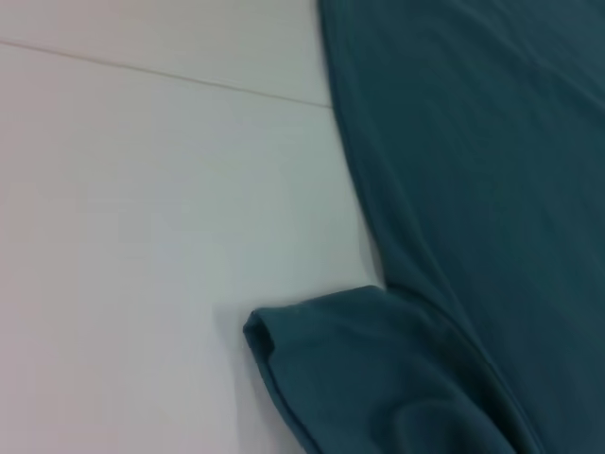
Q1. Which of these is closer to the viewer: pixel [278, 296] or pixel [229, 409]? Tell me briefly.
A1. Pixel [278, 296] and pixel [229, 409] differ in depth, and the closer of them is pixel [229, 409].

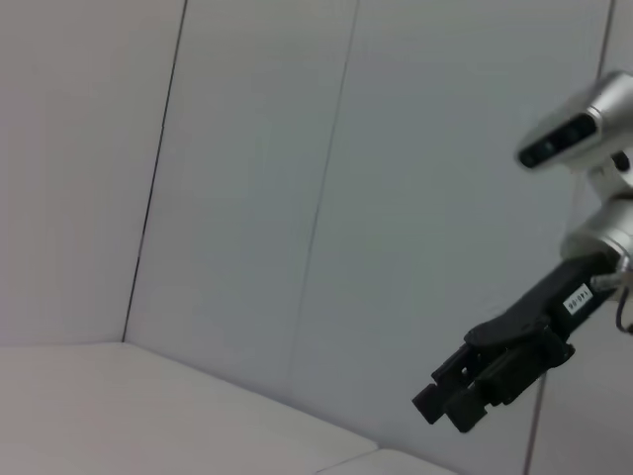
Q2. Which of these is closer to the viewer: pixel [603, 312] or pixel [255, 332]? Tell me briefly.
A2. Pixel [603, 312] and pixel [255, 332] differ in depth, and the closer of them is pixel [603, 312].

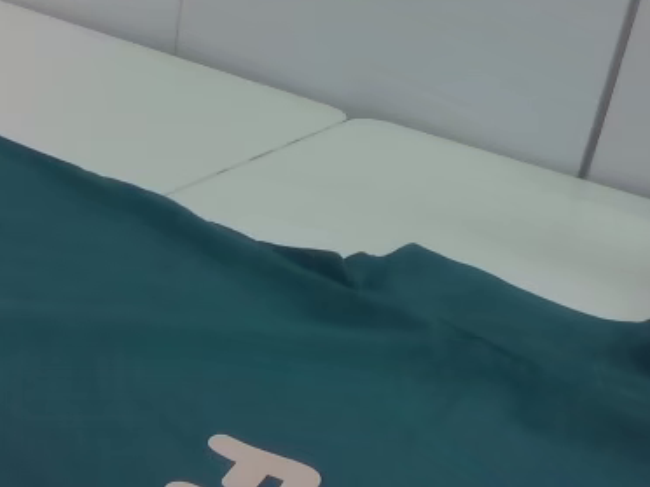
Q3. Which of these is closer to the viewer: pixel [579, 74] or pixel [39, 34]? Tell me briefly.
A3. Pixel [579, 74] and pixel [39, 34] differ in depth, and the closer of them is pixel [579, 74].

